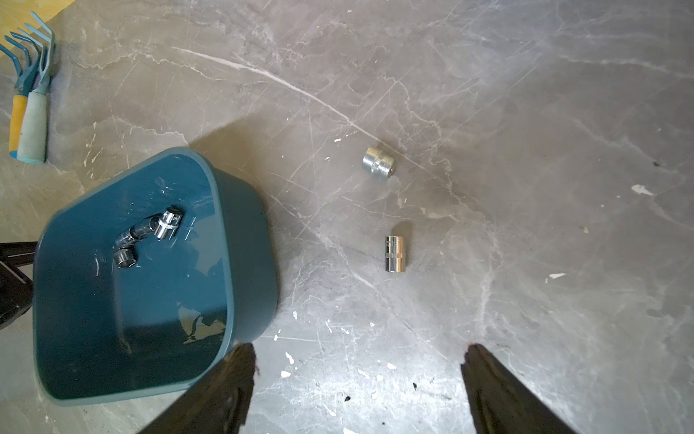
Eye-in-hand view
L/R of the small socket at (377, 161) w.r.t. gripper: right
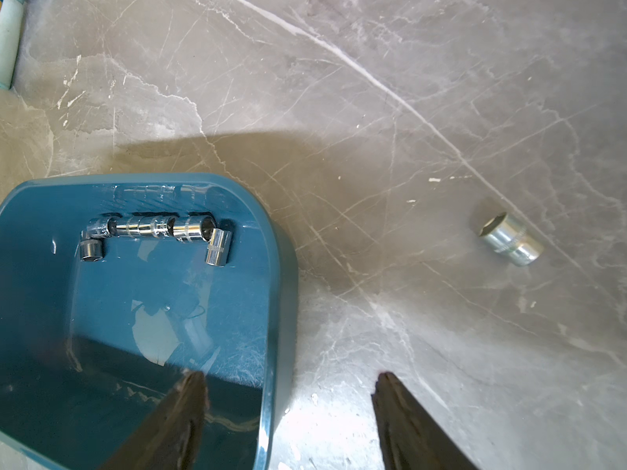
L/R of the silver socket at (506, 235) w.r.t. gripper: right
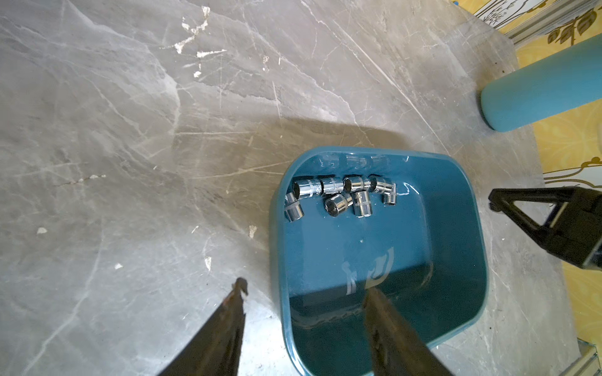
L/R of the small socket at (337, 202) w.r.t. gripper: right
